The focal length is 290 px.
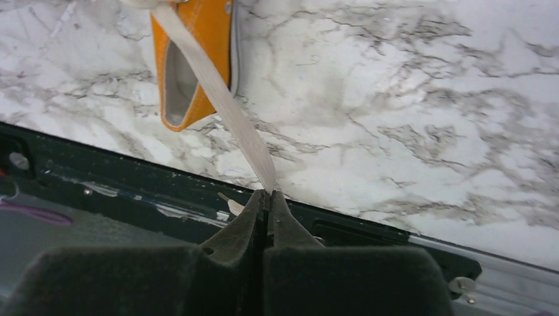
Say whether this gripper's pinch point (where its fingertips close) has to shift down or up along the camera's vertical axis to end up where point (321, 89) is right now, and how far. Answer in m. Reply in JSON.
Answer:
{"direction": "up", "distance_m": 0.083}

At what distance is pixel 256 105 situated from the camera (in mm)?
285

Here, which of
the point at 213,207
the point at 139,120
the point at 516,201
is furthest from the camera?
the point at 213,207

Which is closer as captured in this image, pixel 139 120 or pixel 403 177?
pixel 403 177

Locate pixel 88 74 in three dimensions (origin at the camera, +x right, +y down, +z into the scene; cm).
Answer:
(-21.0, -9.3, 30.8)

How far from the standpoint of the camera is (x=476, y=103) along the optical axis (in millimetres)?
239

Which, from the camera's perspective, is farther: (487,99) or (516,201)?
(516,201)

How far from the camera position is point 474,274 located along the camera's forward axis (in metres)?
0.33

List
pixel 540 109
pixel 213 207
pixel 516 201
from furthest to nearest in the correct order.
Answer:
pixel 213 207, pixel 516 201, pixel 540 109

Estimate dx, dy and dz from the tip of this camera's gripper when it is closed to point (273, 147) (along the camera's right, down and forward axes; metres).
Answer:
(-0.003, -0.031, 0.158)

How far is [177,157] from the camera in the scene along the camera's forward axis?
34.4 centimetres

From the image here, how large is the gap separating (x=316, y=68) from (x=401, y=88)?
0.08m

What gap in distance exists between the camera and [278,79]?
26.6 cm

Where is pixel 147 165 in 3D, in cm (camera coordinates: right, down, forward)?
(-17.0, 0.8, 36.3)

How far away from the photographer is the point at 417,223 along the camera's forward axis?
318mm

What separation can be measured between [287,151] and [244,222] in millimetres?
211

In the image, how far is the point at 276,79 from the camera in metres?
0.27

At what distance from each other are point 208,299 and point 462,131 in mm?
277

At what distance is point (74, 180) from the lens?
408 millimetres

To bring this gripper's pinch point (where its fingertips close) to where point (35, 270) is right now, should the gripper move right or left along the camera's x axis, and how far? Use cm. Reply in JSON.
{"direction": "left", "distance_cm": 2.3}

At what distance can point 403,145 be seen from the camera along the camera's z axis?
0.896 feet

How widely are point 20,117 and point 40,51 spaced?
0.12 metres

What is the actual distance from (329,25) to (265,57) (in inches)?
2.45

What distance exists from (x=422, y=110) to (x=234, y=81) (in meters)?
0.17

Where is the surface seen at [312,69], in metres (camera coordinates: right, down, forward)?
(0.027, -0.080, 0.254)

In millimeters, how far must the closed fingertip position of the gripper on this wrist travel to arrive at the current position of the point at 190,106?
117

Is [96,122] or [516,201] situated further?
[96,122]
